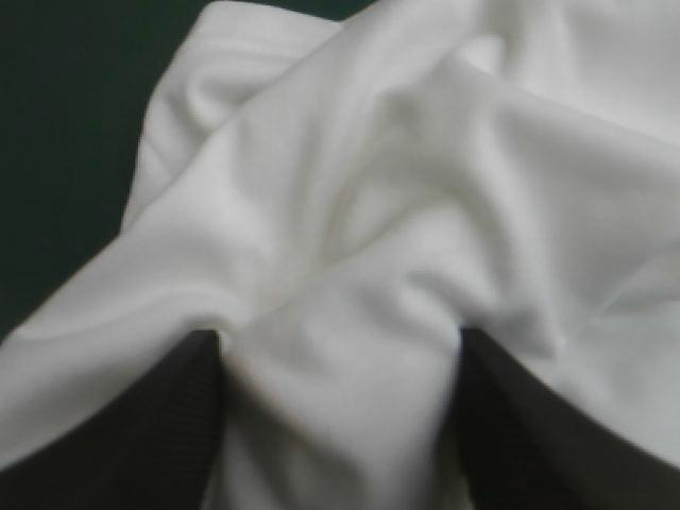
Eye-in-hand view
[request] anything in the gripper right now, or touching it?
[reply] white cloth, bunched between the fingers
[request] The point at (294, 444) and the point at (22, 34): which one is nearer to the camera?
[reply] The point at (294, 444)
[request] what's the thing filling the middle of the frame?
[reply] crumpled white fabric
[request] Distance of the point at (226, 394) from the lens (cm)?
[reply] 11.9 centimetres
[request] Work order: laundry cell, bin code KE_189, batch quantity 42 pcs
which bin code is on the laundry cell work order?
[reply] The bin code is KE_189.
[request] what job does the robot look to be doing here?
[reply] picking up or folding cloth
